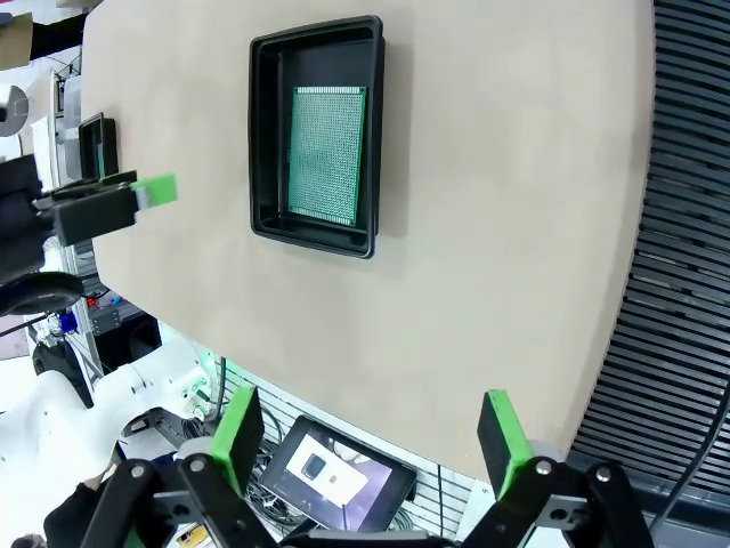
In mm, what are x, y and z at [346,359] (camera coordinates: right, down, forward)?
(-18, 75, 412)

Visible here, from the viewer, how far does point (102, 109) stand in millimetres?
587

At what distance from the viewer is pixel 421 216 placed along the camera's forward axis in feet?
1.040

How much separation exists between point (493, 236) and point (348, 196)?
0.429 ft

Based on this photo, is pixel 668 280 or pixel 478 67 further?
pixel 478 67

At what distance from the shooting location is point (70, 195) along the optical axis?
23.5cm

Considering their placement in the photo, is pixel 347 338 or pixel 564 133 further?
pixel 347 338

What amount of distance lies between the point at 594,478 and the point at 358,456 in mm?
597

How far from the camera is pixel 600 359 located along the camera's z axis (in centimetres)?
26.5

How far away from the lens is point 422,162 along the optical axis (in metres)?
0.302

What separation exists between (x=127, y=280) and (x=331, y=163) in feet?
1.792

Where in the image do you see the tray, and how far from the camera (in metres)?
(265,137), 0.357 metres

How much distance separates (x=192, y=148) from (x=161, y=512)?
461mm

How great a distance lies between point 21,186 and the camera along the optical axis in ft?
0.676

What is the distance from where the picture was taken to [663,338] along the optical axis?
214 millimetres

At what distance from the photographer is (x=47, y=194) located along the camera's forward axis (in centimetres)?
23.3

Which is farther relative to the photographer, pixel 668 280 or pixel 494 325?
pixel 494 325

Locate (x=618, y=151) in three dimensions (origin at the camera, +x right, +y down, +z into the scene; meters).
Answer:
(0.165, -0.087, 0.218)
